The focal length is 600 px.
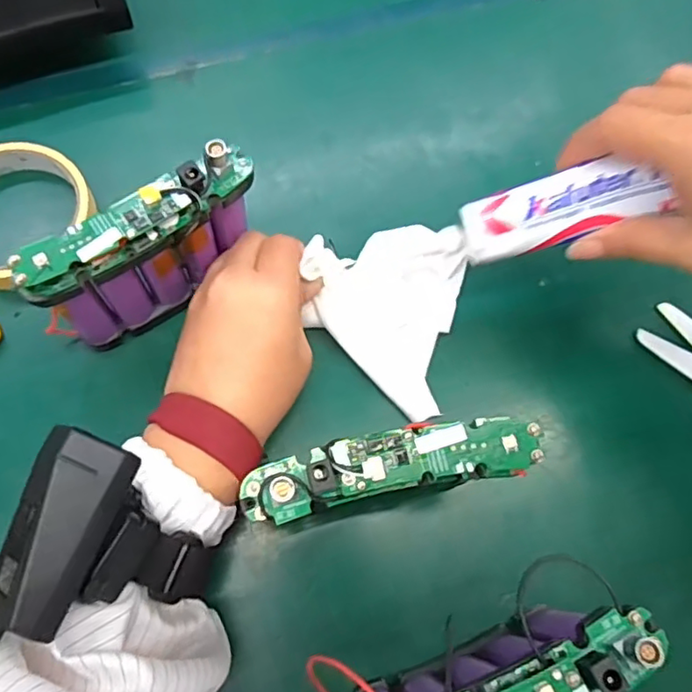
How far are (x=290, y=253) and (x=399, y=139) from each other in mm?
137

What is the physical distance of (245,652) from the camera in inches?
11.66

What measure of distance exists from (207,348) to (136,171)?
0.163 m

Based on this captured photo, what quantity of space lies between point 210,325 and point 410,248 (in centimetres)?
13.7

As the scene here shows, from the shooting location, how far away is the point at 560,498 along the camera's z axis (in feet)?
1.081

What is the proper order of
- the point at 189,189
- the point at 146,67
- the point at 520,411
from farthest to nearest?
1. the point at 146,67
2. the point at 520,411
3. the point at 189,189

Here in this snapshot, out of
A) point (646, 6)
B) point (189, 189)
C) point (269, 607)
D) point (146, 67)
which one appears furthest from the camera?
point (646, 6)

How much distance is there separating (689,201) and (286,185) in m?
0.214

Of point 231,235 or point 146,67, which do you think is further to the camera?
point 146,67

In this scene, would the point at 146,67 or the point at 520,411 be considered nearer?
the point at 520,411

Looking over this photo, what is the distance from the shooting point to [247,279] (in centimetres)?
28.4

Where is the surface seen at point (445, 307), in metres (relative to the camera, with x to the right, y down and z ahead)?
(0.057, -0.023, 0.354)

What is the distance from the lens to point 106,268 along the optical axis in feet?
0.855

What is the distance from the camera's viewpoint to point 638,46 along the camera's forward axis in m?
0.427

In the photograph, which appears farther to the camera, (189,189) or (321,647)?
(321,647)

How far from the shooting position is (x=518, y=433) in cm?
24.1

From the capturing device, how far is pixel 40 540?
20.2cm

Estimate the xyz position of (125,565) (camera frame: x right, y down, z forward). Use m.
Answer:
(-0.083, 0.083, 0.223)

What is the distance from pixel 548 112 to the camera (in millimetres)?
401

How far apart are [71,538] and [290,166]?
25.6 cm

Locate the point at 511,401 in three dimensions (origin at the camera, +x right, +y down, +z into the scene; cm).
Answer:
(9.0, 3.0, 34.1)

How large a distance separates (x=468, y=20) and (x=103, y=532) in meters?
0.391

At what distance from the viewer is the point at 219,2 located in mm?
424
